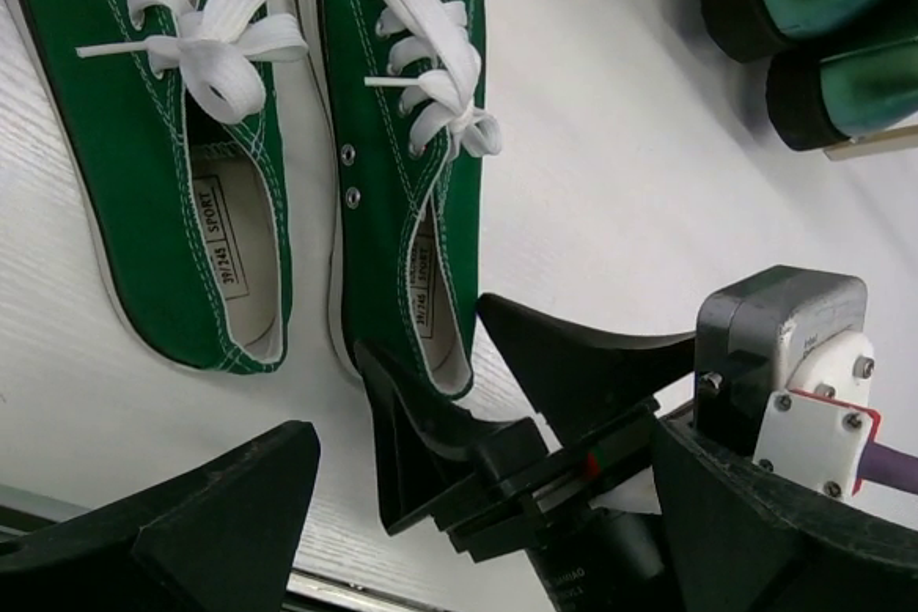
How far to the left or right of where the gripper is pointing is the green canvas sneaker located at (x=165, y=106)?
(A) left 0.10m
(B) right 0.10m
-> A
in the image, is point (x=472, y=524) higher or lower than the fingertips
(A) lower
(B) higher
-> A
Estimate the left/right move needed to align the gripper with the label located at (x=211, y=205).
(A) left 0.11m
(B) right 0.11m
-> A
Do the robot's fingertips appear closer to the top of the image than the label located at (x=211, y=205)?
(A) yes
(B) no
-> B
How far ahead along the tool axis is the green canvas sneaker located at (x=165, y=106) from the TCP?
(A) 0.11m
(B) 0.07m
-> A
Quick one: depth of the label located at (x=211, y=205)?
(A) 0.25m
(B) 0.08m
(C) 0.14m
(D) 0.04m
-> A
